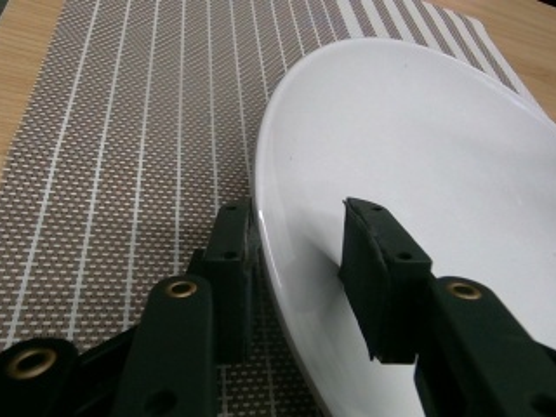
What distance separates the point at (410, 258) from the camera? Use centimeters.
Around 7.4 centimeters
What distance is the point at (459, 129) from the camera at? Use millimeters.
Around 193 millimeters
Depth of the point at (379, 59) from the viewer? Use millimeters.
Around 175 millimeters
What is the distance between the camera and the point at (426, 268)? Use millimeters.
Around 73 millimeters
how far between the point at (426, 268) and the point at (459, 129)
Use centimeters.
Around 14.5 centimeters
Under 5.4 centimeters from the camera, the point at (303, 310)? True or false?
False
